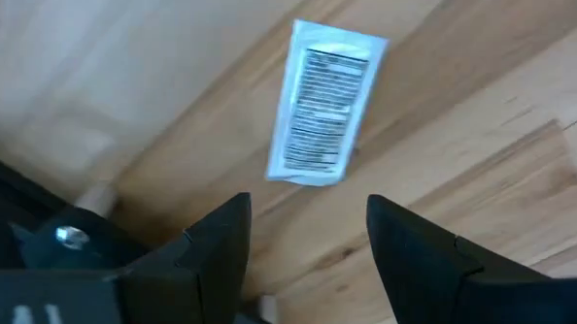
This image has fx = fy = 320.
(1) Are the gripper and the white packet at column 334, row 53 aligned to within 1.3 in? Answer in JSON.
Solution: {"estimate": false}
